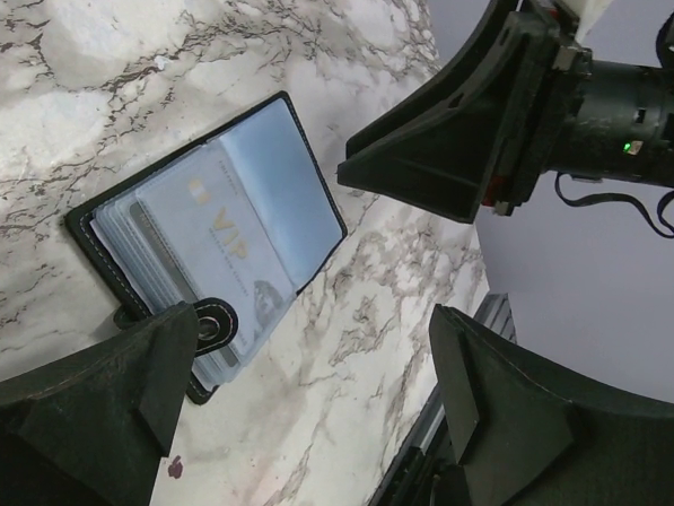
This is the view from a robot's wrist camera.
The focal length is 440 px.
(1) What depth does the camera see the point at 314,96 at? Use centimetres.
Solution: roughly 30.4cm
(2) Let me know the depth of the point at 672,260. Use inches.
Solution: roughly 19.3in
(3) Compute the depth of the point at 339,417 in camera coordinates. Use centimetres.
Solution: roughly 29.9cm
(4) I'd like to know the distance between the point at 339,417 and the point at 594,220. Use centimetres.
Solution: roughly 39.7cm
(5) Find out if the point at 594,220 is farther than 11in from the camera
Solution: yes
